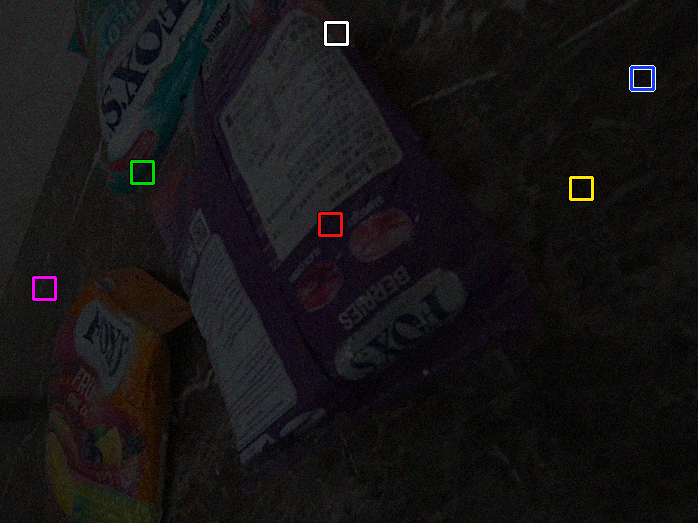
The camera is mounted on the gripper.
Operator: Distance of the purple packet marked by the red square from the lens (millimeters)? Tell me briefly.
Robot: 136 mm from the camera.
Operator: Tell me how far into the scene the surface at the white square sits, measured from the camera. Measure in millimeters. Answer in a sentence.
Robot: The camera is 149 mm from the surface at the white square.
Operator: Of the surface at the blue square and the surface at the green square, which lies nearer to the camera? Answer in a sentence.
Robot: The surface at the blue square is closer.
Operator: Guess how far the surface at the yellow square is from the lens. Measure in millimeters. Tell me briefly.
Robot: About 117 mm.
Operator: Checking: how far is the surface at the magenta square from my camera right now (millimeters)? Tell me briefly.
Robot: 445 mm, roughly.
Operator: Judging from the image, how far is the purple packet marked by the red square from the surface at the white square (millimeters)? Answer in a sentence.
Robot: The distance is about 57 mm.
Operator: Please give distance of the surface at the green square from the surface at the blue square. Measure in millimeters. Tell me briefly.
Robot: Best guess: 241 mm.
